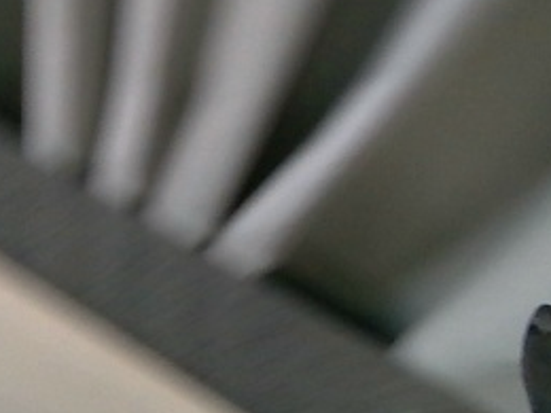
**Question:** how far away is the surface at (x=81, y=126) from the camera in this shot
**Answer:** 37.3 centimetres

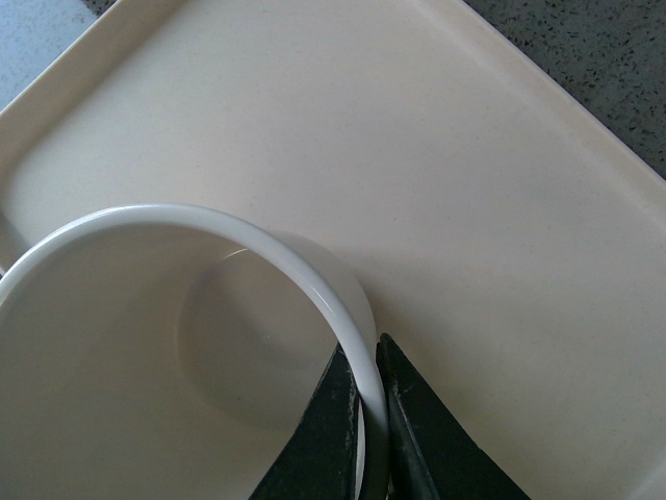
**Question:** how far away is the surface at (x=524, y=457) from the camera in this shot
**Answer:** 16.9 centimetres

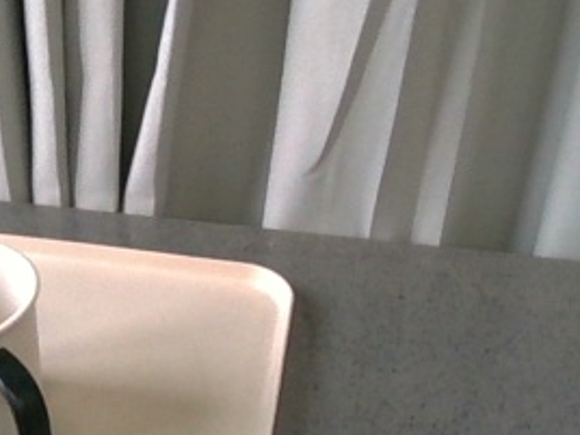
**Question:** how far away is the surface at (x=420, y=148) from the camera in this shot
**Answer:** 60.9 centimetres

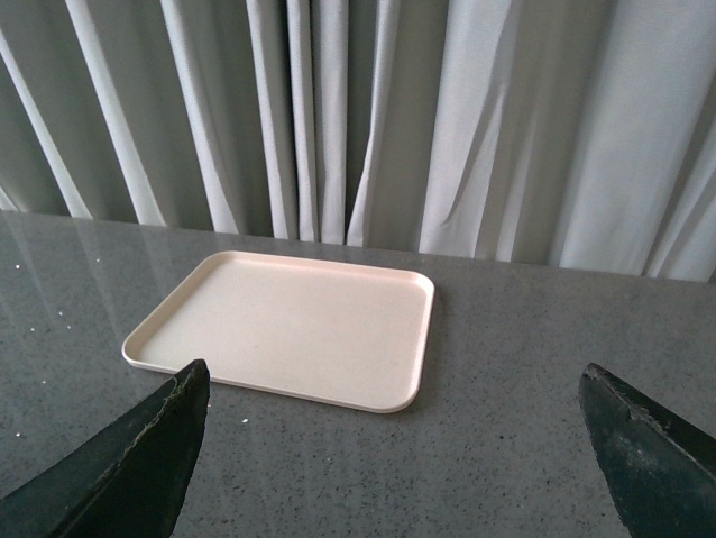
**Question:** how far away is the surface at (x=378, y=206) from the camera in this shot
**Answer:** 62.9 centimetres

